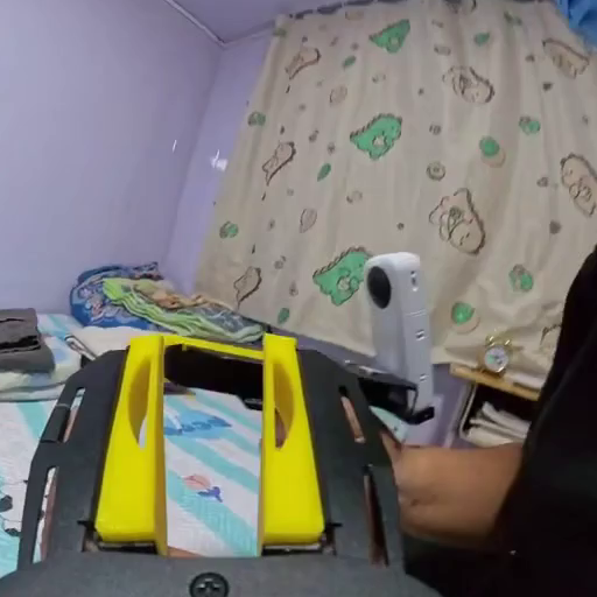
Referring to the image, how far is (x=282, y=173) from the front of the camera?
5.724ft

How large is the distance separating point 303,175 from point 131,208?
1140 millimetres

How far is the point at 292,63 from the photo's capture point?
1.818 metres

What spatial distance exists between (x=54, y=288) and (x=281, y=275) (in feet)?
4.359

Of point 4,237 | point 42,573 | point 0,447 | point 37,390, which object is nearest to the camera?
point 42,573

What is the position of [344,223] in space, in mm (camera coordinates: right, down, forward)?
(223, -352, 1544)

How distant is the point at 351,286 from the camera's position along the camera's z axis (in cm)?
148.8

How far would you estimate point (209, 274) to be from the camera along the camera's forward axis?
6.263ft

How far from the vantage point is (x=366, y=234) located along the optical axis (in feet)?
4.915

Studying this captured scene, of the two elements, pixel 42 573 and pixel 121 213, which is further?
pixel 121 213

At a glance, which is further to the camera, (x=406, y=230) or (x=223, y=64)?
(x=223, y=64)

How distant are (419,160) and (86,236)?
1.860 meters

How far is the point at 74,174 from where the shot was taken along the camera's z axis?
1.539 metres

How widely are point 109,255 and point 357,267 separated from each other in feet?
4.946

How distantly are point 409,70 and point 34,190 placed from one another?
82.94 inches

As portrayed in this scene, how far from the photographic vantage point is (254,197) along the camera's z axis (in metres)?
1.824

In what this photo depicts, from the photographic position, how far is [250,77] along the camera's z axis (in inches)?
81.16

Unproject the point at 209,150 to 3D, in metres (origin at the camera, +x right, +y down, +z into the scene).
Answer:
(-0.589, -1.067, 2.167)

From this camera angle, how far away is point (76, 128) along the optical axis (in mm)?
1478

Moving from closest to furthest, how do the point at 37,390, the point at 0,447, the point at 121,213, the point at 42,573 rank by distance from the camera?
the point at 42,573 → the point at 0,447 → the point at 37,390 → the point at 121,213

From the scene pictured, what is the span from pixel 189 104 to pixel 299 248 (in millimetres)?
1512

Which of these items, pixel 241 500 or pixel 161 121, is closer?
pixel 241 500

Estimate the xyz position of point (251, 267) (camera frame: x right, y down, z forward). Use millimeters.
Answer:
(-251, -169, 1763)
